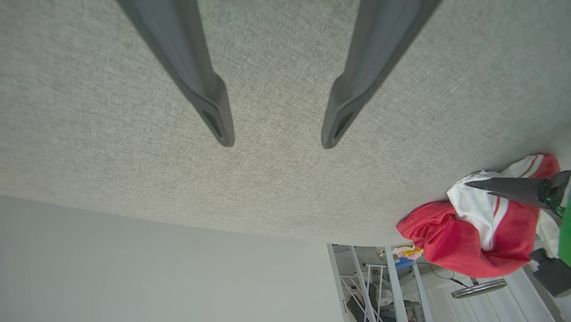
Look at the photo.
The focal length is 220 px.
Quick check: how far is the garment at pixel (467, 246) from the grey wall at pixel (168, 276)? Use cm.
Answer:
51.3 centimeters
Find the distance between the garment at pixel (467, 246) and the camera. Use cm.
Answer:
28.0 centimeters
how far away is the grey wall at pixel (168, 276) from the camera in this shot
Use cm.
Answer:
43.3 centimeters
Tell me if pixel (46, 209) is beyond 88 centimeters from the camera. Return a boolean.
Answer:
False
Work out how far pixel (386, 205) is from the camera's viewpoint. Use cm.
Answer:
28.9 centimeters
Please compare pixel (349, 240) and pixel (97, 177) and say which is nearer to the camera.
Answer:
Pixel (97, 177)
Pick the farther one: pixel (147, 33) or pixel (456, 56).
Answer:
Pixel (456, 56)
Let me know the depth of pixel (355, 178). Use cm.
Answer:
22.5 centimeters
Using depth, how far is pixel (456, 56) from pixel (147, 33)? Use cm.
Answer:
17.2 centimeters
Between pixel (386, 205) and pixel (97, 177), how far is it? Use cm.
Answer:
31.7 centimeters
